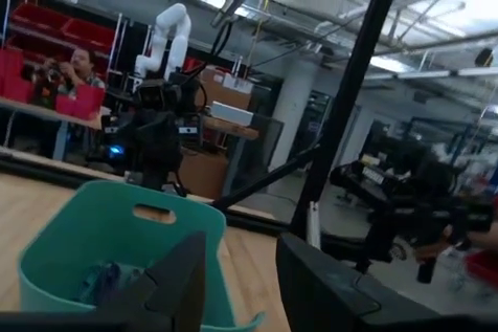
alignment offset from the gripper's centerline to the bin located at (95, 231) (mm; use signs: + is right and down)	[-166, 142]
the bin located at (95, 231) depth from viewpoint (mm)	435
